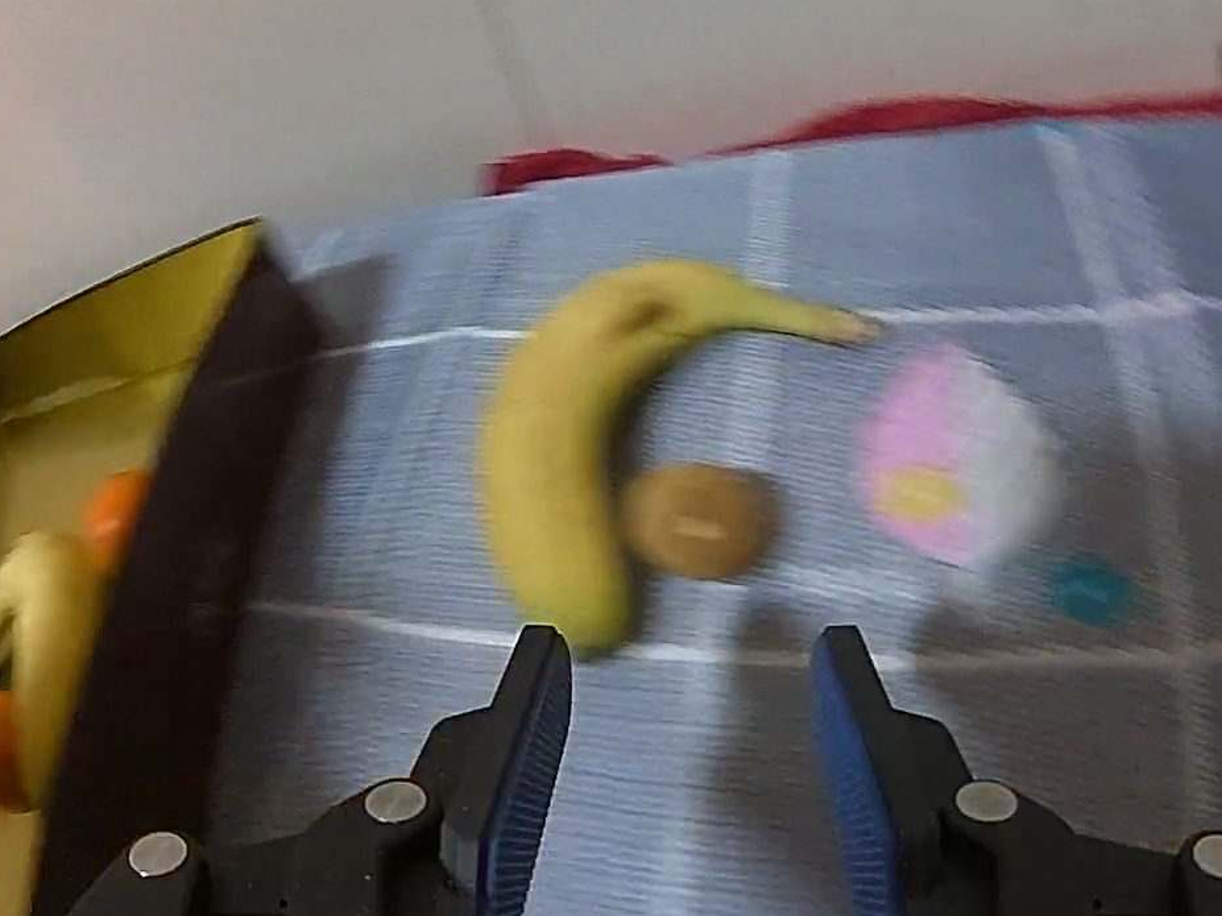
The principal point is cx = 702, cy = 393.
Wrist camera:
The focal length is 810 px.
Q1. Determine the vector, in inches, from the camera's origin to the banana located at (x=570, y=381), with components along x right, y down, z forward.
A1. (-1.2, -0.5, 8.1)

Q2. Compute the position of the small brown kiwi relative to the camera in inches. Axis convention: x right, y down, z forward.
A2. (0.1, 0.8, 6.9)

